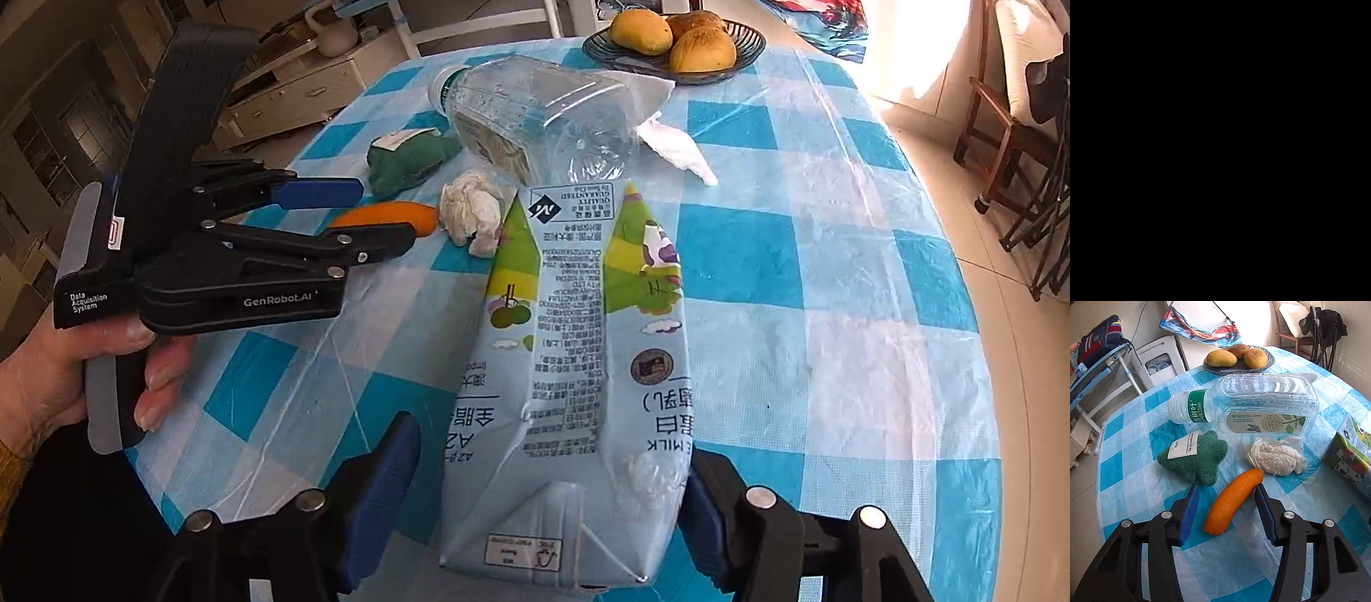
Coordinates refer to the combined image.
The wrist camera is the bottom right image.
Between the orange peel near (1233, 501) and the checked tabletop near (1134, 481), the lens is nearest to the orange peel.
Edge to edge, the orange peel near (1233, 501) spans 20 millimetres.
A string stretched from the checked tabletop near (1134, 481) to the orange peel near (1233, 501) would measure 128 millimetres.
